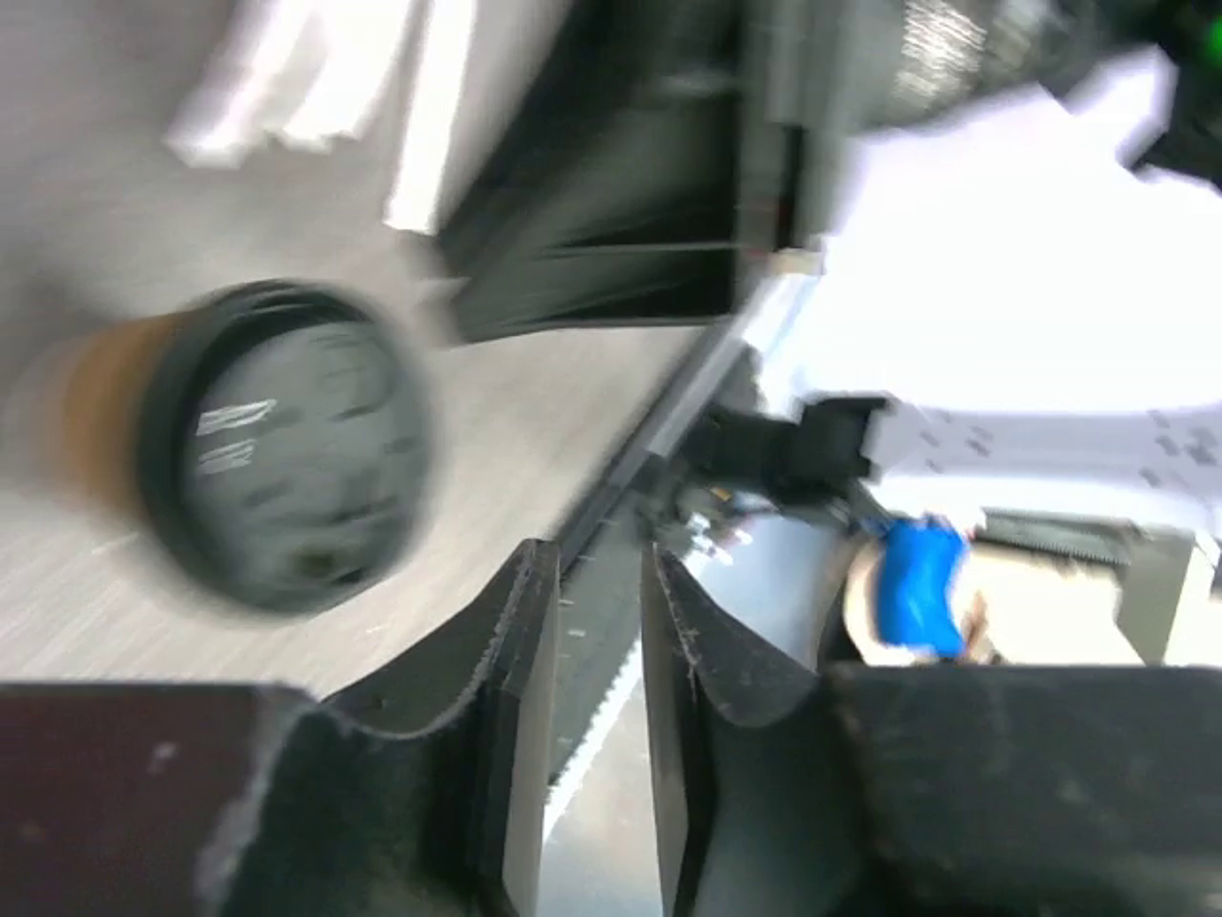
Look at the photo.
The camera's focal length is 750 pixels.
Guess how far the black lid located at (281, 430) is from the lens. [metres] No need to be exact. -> 0.17
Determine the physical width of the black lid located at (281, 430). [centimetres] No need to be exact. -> 7
